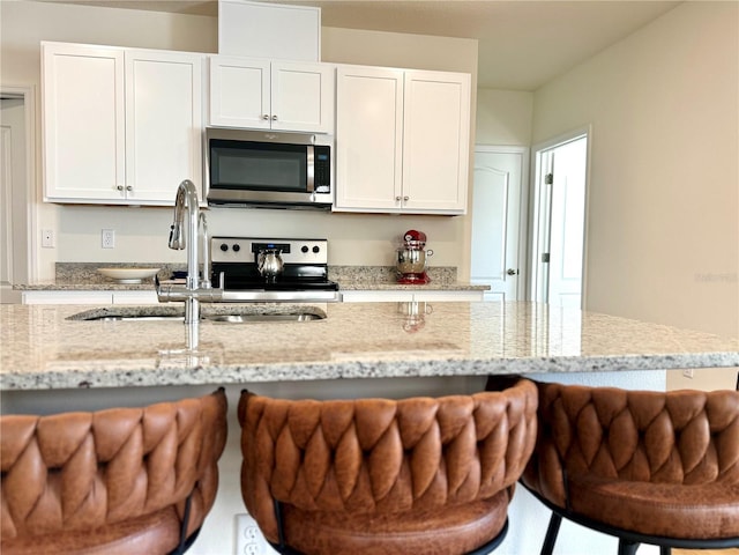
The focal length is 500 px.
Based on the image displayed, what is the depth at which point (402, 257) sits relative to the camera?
3404 mm

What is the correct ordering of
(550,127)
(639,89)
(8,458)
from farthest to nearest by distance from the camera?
(550,127)
(639,89)
(8,458)

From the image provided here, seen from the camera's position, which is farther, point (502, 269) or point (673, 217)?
point (502, 269)

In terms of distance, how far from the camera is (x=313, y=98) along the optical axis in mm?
3047

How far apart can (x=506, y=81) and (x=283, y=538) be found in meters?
4.47

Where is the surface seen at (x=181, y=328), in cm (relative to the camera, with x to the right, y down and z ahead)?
(-46, 13, 123)

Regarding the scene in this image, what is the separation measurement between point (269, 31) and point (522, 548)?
2989 mm

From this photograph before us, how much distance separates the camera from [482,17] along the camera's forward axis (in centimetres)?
324

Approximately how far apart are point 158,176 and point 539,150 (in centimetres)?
337

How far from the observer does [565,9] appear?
3127 mm

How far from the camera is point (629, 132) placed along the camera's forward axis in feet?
11.4

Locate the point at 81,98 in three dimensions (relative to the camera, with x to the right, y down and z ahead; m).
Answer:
(-1.65, -1.02, 2.85)

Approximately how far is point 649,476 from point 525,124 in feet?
14.6

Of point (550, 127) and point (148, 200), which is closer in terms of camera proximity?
point (148, 200)

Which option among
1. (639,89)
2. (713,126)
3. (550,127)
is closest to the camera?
(713,126)

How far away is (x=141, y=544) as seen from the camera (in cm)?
77

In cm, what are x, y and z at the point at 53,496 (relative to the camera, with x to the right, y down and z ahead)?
(-43, 30, 68)

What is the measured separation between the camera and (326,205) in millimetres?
3166

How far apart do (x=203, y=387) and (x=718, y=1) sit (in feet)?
11.0

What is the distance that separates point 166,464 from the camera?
731mm

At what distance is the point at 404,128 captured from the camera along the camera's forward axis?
319 cm

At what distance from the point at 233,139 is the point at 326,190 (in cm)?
63

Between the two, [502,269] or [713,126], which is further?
[502,269]
